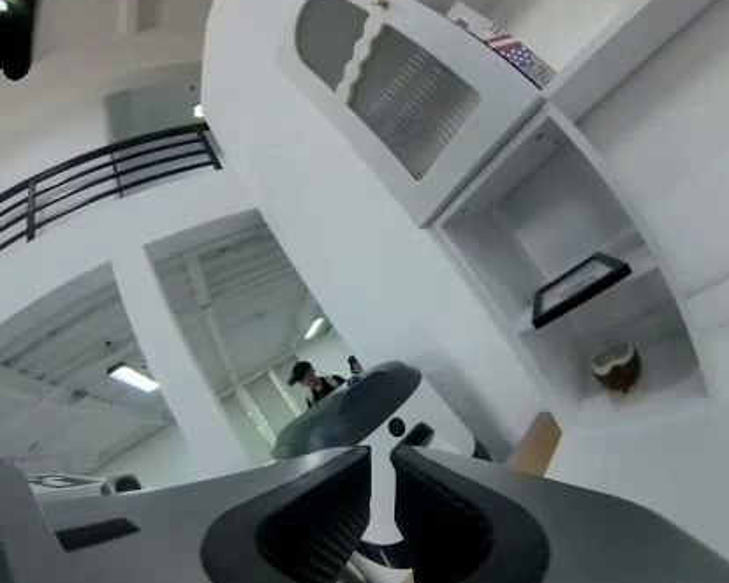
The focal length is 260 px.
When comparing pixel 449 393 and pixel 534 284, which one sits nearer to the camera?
pixel 534 284

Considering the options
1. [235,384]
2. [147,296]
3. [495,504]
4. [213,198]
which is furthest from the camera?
[235,384]

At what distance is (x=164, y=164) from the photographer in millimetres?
1871

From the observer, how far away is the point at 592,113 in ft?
1.212

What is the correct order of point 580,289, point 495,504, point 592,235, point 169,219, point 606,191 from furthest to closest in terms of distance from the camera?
point 169,219 → point 592,235 → point 606,191 → point 580,289 → point 495,504

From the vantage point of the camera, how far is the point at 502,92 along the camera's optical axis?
0.965ft

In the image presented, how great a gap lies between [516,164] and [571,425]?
0.514 m

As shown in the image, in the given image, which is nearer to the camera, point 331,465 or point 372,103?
point 331,465

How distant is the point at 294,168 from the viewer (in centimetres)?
130.1

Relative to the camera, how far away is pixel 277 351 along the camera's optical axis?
590.0cm

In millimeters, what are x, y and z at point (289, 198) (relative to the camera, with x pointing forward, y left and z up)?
(1444, 419, 519)

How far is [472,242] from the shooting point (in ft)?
1.663

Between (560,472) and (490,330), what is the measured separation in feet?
1.641

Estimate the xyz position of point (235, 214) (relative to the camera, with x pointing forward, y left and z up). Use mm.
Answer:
(1730, 883, 531)

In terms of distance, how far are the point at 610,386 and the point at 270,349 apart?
5817mm

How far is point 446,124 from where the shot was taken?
15.16 inches

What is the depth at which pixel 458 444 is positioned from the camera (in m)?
0.711

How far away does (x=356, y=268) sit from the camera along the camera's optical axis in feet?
4.003

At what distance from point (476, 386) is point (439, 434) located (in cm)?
28.4

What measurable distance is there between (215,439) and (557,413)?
136.7 centimetres

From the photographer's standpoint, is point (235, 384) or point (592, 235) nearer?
point (592, 235)

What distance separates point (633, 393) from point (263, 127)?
189.3cm

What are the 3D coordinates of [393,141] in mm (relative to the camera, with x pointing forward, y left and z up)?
(474, -50, 286)
